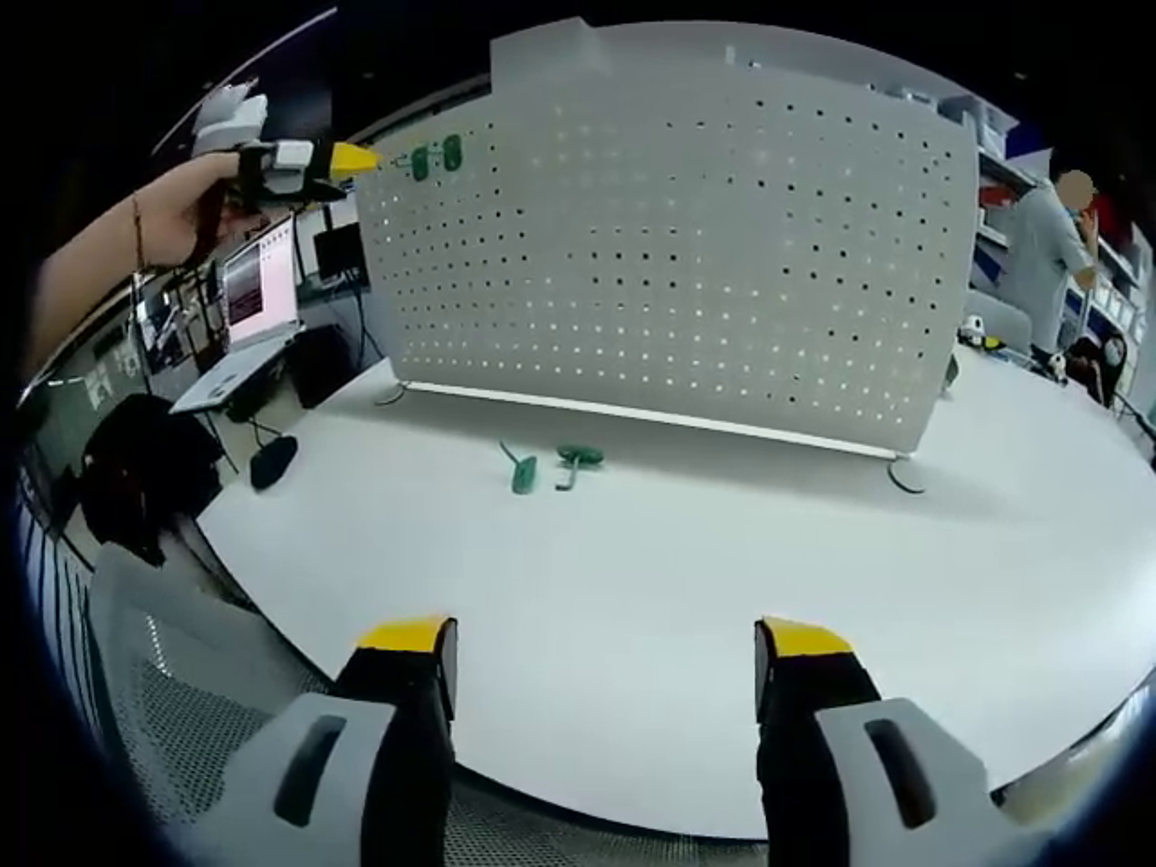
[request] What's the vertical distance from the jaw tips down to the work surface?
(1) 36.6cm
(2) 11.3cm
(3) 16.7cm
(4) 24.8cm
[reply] (2) 11.3cm
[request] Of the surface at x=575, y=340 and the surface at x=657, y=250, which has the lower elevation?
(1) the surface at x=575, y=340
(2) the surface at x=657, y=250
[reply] (1) the surface at x=575, y=340
